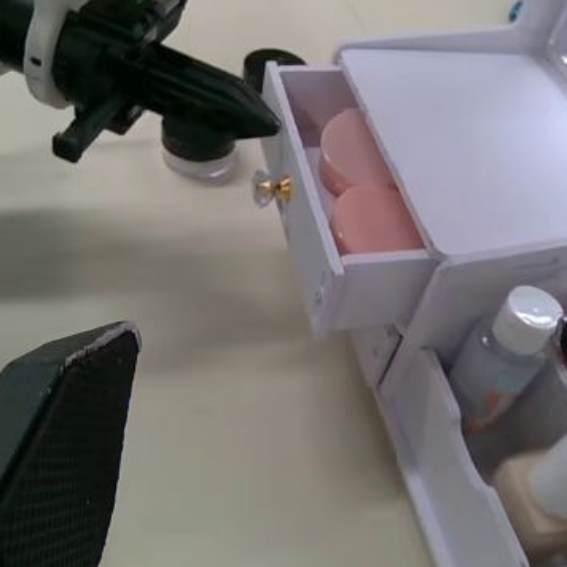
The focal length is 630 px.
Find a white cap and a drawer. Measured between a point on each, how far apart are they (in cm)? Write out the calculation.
White cap: at (526, 320), depth ≈ 24.9 cm
Drawer: at (355, 289), depth ≈ 26.1 cm
Difference across the image ≈ 6.8 cm
Depth difference = 26.1 - 24.9 = 1.2 cm
Distance = √(difference across the image² + depth difference²) = √(6.8² + 1.2²) = 6.9 cm
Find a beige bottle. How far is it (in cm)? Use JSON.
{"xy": [551, 488], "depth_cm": 23.3}
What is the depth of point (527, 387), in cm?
28.0
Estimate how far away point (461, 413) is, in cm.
28.7
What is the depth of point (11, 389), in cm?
6.9
